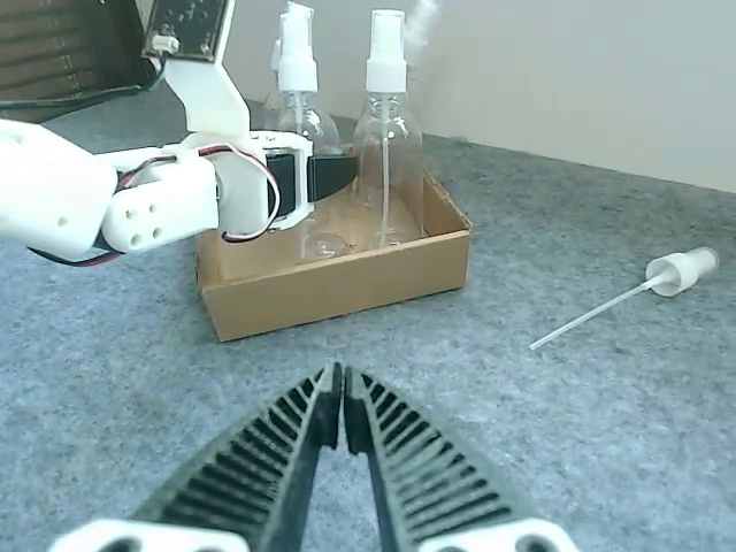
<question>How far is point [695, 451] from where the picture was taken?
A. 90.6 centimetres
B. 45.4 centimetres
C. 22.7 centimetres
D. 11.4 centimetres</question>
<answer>C</answer>
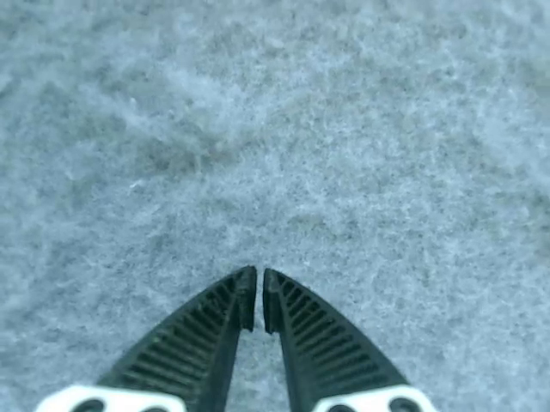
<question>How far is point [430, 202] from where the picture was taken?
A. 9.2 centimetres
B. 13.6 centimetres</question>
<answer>B</answer>
